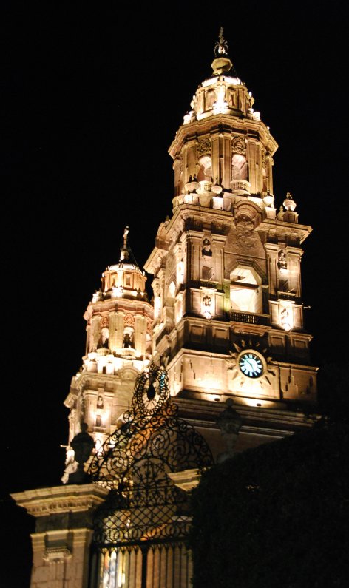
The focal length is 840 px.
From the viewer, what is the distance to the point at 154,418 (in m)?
19.1

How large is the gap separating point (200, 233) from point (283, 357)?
8.51m

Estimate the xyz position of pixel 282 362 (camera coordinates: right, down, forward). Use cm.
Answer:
(590, 373, 4622)

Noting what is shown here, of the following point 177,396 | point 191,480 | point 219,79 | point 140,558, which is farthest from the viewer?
point 219,79

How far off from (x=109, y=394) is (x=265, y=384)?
14.7m

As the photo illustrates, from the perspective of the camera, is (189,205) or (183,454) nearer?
(183,454)

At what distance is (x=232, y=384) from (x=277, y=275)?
7.98 meters

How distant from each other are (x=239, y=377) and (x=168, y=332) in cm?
540

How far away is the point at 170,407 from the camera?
20376mm

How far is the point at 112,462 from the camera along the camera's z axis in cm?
1835

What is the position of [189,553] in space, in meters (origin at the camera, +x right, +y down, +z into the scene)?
(0.30, 5.13, 16.64)

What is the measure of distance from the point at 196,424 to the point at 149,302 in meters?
23.3

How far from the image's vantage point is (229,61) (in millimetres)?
58929

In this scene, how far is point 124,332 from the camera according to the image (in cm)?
6147

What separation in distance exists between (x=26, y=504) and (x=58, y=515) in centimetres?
88

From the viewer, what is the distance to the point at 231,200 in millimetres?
50465

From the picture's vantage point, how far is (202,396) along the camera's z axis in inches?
1705

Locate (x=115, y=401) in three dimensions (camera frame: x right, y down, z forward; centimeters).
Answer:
(-393, 717, 5632)

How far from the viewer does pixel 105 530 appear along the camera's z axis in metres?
17.3

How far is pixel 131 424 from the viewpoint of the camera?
18689 mm

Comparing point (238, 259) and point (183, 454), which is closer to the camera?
point (183, 454)

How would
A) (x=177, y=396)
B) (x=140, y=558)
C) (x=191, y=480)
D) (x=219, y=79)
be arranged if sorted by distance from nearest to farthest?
1. (x=191, y=480)
2. (x=140, y=558)
3. (x=177, y=396)
4. (x=219, y=79)

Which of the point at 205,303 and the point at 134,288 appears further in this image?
the point at 134,288
